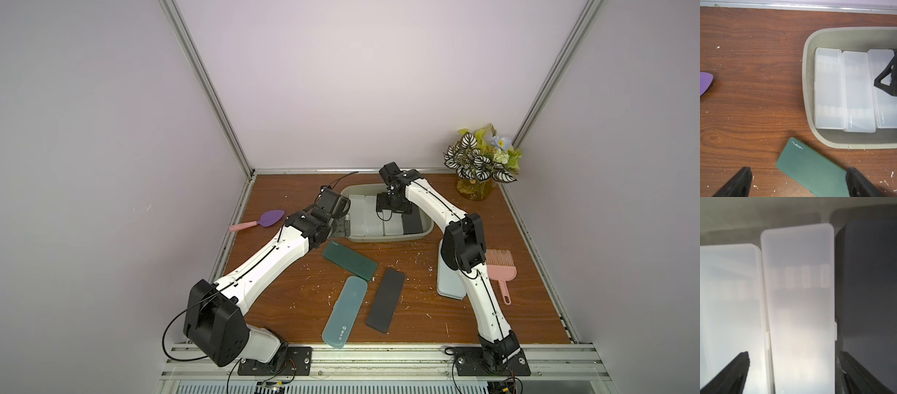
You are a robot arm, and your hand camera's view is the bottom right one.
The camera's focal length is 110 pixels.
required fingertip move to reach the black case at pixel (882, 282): right by 95mm, up by 49mm and forward by 44mm
